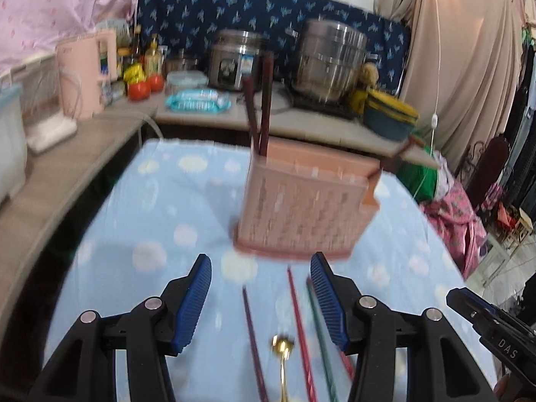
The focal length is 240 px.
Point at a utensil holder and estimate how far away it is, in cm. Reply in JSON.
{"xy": [309, 197], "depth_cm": 26.1}
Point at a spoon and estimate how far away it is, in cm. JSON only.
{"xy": [283, 345], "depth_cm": 22.0}
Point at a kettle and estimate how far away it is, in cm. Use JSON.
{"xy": [86, 55], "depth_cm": 40.4}
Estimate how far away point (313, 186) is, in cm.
25.1
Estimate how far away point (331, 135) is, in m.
0.690
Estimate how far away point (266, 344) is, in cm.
22.5
